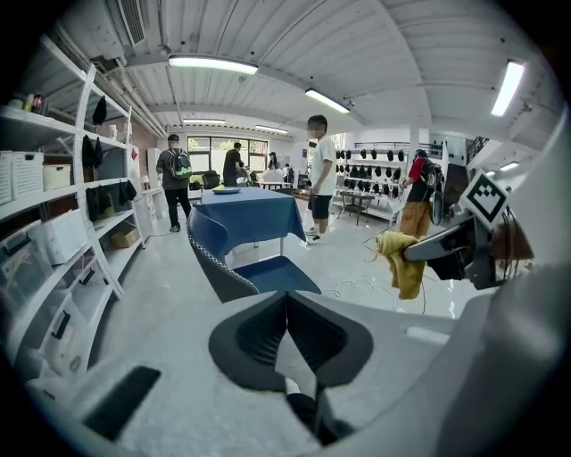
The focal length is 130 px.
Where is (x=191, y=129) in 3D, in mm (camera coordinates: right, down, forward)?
(-3544, -3612, 3754)

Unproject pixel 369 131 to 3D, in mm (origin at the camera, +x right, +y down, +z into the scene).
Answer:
(2717, -3098, 3436)

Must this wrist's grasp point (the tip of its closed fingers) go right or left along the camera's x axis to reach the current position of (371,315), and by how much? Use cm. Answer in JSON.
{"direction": "right", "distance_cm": 4.1}

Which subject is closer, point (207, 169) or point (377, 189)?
point (377, 189)

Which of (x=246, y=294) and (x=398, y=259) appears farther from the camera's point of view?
(x=246, y=294)

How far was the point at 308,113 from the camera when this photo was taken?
11.361 feet

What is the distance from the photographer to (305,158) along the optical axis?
5.339 metres

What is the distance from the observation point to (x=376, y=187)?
123.33 inches

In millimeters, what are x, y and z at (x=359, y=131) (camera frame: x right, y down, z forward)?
(2475, -3238, 3701)

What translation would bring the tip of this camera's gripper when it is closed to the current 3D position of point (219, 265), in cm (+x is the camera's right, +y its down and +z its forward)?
(-16.6, 3.8, 18.0)

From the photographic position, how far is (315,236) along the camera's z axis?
2.157m

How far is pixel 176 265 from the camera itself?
4.126 ft

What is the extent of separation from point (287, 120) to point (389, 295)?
5.465 metres

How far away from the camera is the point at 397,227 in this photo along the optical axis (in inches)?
111.49

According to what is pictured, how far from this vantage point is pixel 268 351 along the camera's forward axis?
0.076m

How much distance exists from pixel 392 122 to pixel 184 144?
270.83 inches

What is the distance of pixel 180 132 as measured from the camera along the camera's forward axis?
3.554m

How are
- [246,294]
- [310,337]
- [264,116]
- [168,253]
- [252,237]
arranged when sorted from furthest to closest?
[264,116] > [168,253] > [252,237] > [246,294] > [310,337]

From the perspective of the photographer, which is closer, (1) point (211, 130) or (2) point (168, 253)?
(2) point (168, 253)

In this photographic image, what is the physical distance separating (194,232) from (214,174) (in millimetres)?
4166

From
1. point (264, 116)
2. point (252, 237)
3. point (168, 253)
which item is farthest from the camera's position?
point (264, 116)

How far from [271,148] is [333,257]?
5.392 m

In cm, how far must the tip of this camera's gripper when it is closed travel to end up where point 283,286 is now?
57.3

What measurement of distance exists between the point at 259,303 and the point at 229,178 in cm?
339.8

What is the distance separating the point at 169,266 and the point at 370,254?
2.552 m

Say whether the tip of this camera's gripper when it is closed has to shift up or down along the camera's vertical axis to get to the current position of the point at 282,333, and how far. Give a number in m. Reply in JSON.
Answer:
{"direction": "down", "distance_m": 0.036}

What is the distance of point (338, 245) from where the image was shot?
77.01 inches
